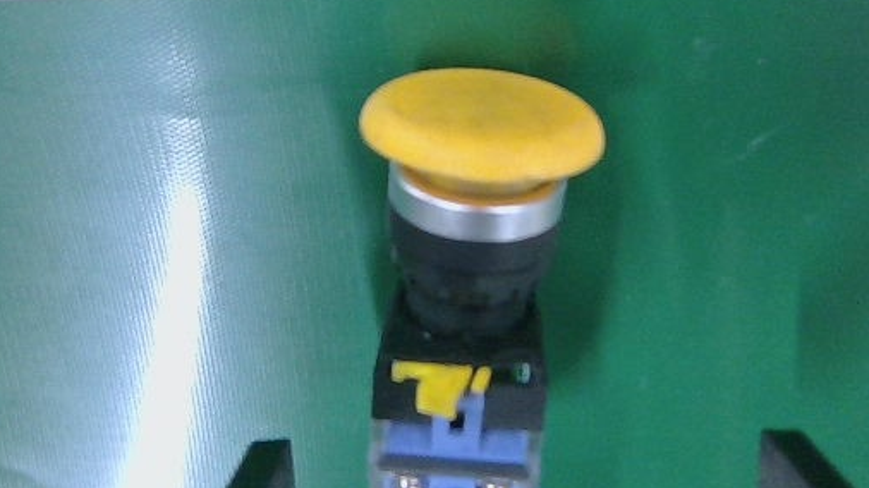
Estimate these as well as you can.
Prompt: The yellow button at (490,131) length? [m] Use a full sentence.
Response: The longest measurement of the yellow button at (490,131) is around 0.04 m.

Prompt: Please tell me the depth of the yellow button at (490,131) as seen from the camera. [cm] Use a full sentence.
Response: The depth of the yellow button at (490,131) is 13 cm.

